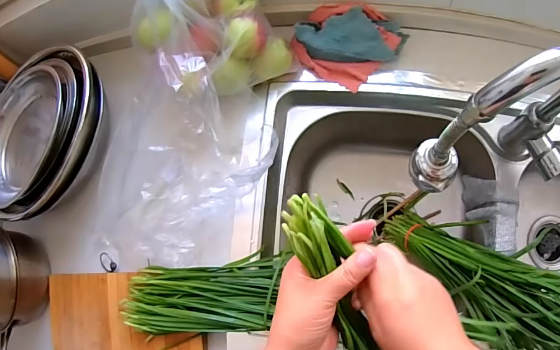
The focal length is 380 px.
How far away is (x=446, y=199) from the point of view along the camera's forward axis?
0.651 metres

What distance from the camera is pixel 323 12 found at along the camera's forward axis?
0.559 metres

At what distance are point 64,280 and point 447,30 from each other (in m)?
0.753

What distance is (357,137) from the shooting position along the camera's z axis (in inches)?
28.06

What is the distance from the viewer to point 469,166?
60.3 centimetres

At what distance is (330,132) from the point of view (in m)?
0.702

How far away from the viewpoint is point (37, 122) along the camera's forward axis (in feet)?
2.075

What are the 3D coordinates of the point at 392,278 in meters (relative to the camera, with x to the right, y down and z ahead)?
(0.086, 0.079, 0.278)

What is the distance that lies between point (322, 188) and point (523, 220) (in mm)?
389

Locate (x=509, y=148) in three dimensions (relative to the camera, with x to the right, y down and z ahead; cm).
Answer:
(33.4, -5.5, 49.6)

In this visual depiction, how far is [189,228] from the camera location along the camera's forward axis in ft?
1.751

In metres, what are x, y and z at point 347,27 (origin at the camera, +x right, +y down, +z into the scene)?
(0.089, -0.220, 0.526)

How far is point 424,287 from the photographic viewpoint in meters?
0.280

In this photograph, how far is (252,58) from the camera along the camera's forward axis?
53.3cm
